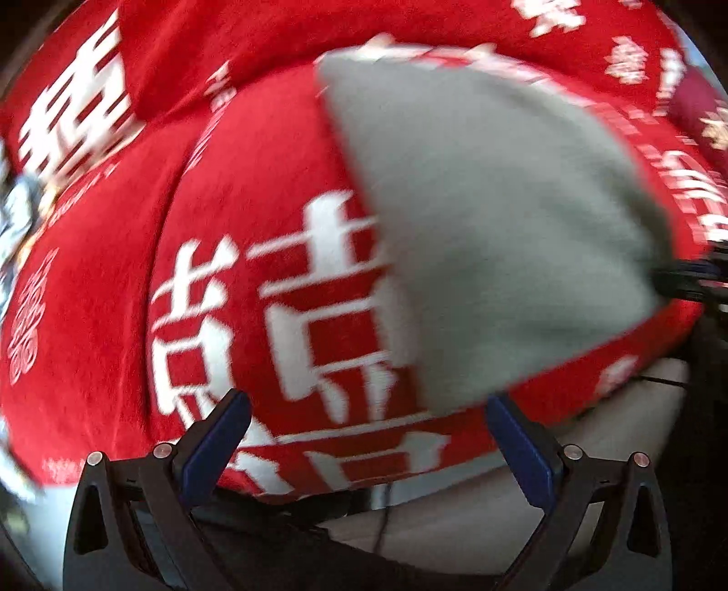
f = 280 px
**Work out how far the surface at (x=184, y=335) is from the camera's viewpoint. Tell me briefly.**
The distance between the lens and the surface at (x=184, y=335) is 0.145 m.

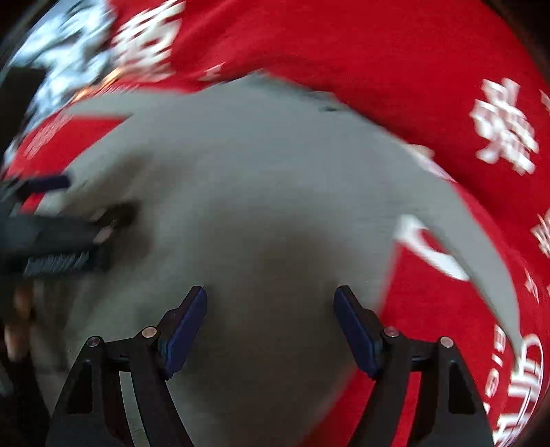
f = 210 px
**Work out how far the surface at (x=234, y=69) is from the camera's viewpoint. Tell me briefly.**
The distance between the lens and the surface at (x=234, y=69) is 0.281 m.

